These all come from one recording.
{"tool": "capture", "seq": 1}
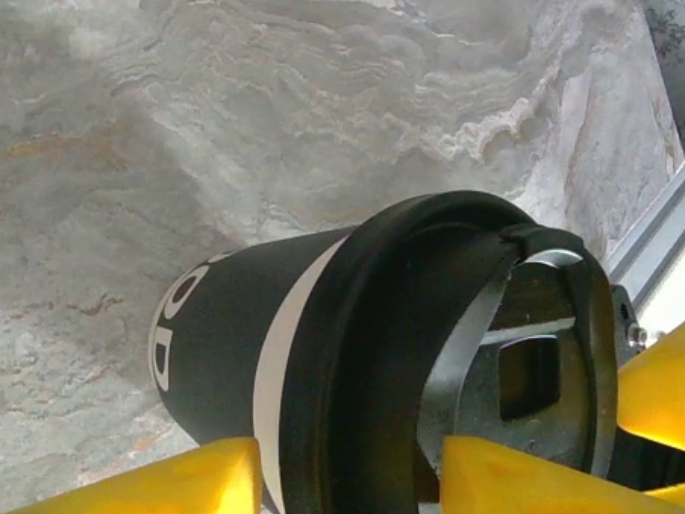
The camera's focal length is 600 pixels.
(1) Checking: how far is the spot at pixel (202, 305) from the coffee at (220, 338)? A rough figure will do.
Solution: 2 cm.
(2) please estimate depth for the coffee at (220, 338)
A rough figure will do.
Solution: 14 cm.
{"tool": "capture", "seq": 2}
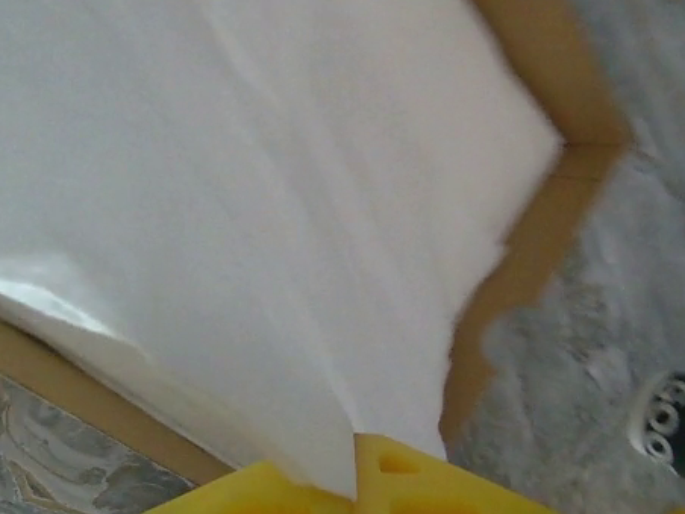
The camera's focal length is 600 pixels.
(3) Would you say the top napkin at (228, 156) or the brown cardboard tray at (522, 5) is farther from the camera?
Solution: The brown cardboard tray.
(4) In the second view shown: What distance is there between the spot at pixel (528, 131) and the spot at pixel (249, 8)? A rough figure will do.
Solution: 14 cm.
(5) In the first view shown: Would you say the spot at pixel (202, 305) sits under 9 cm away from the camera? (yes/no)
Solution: No.
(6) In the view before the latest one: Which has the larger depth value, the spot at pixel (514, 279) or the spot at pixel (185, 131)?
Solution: The spot at pixel (185, 131).
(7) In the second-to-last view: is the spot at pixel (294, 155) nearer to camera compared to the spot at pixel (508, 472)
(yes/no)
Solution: No.
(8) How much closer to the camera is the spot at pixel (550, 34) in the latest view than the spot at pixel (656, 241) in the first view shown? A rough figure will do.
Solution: 16 cm.
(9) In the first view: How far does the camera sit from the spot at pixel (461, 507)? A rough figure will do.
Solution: 7 cm.
